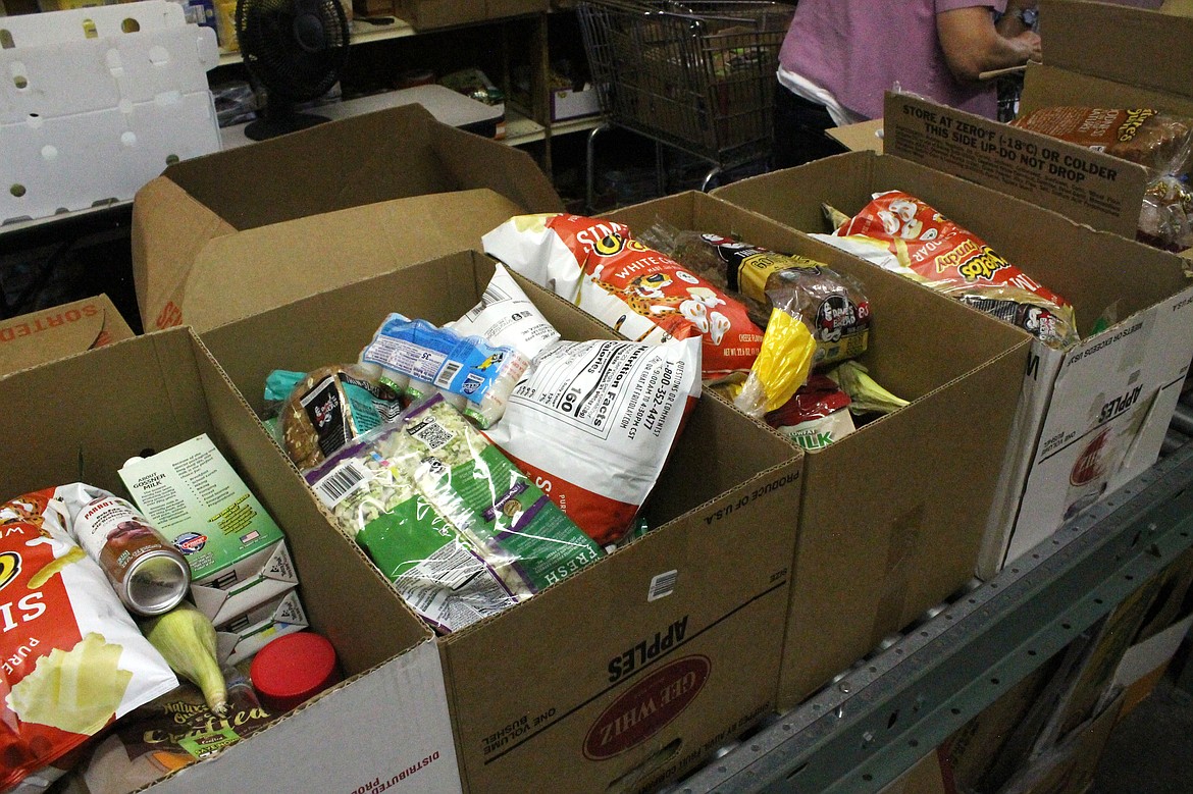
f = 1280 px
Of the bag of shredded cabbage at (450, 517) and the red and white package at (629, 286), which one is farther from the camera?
the red and white package
